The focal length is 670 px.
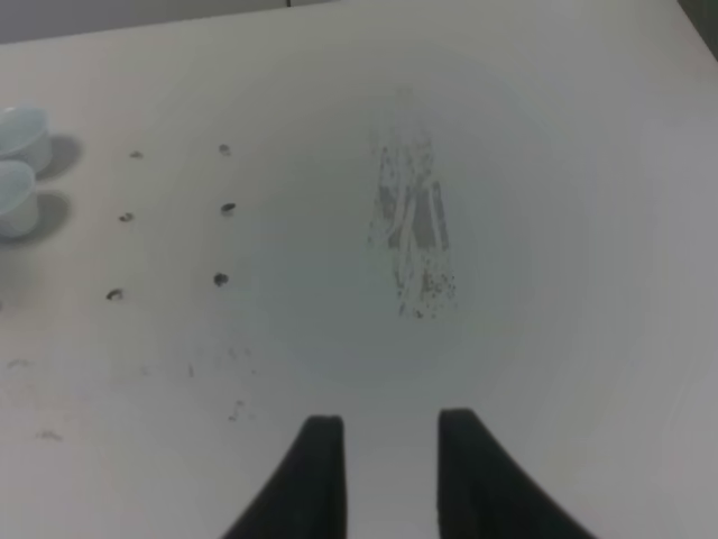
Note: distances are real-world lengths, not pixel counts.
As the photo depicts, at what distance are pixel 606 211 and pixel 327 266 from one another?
0.199 meters

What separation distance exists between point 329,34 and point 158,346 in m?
0.371

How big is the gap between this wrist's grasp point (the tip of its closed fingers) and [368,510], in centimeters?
25.8

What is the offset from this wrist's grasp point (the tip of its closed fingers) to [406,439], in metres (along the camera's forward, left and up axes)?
(0.263, -0.023, -0.063)

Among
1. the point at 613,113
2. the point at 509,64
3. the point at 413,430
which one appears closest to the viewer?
the point at 413,430

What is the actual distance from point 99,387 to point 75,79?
14.40 inches

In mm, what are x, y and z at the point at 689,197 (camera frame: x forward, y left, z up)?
(475, -231, 54)

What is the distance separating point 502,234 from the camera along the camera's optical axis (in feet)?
1.554

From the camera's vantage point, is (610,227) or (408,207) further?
(408,207)

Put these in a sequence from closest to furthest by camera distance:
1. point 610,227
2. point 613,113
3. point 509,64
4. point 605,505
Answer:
point 605,505, point 610,227, point 613,113, point 509,64

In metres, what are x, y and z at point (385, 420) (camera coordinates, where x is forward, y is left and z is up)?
(0.392, -0.016, -0.085)

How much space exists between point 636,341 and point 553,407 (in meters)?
0.069

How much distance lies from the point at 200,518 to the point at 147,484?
27.5 centimetres

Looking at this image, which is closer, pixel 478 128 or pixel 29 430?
pixel 29 430

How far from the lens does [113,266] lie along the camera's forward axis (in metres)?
0.495

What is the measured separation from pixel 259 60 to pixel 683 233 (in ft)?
1.335

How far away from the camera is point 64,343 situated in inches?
17.96

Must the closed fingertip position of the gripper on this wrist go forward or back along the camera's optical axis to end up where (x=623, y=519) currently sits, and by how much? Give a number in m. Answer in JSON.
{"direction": "forward", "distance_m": 0.222}

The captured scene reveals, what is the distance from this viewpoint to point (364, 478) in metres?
0.371

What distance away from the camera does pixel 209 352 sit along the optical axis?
0.438 metres

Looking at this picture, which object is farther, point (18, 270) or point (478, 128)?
point (478, 128)

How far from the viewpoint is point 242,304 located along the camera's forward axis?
0.459 metres

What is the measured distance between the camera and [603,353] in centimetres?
40.4

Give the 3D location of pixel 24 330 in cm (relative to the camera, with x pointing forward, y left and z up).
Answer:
(46.7, 22.8, -3.9)

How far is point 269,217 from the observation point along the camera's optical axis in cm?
51.0

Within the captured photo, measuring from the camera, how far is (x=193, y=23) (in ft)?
2.330

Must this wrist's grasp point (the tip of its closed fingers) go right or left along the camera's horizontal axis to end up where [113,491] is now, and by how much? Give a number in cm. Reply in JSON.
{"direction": "left", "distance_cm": 4.1}
